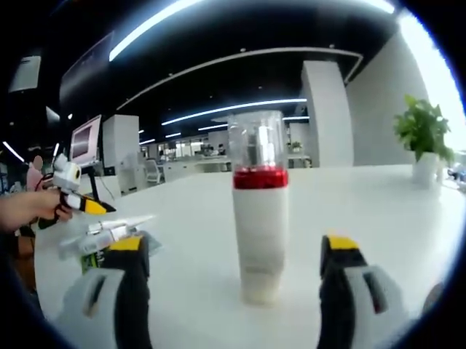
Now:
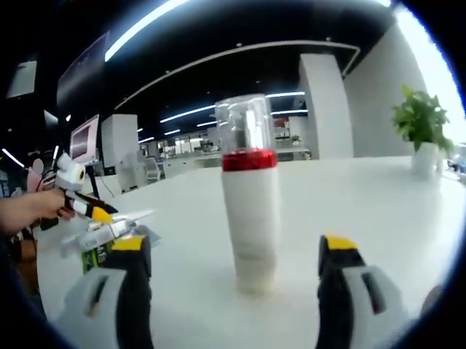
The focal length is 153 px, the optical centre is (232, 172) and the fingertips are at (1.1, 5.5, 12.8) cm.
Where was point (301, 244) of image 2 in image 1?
[306, 254]
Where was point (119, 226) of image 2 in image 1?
[120, 231]
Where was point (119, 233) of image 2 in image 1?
[119, 238]
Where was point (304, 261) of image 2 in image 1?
[309, 271]
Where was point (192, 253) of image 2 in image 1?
[194, 261]
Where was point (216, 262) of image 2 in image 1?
[218, 271]
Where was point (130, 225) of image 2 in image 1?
[131, 230]
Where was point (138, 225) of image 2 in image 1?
[139, 230]
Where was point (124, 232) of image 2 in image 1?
[124, 237]
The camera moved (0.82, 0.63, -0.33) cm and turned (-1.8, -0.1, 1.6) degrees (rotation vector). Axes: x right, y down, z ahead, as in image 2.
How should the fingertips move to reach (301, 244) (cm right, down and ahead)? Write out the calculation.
Same point in image 1: (306, 254)
Lens distortion: too large to triangulate
Depth ~ 17.5 cm
Right of the camera ~ 9.3 cm
Down from the camera ~ 9.7 cm
From the fingertips = (right, down, depth) - fingertips = (9.3, 9.7, 17.5) - (1.1, 5.5, 12.8) = (8.2, 4.2, 4.7) cm
Is that point where the fingertips would close? no
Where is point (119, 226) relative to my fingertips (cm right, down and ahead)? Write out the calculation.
Same point in image 1: (120, 231)
Lens distortion: too large to triangulate
Depth ~ 20.8 cm
Right of the camera ~ -20.3 cm
Down from the camera ~ 9.7 cm
From the fingertips = (right, down, depth) - fingertips = (-20.3, 9.7, 20.8) - (1.1, 5.5, 12.8) = (-21.4, 4.2, 8.0) cm
Is that point where the fingertips would close? no
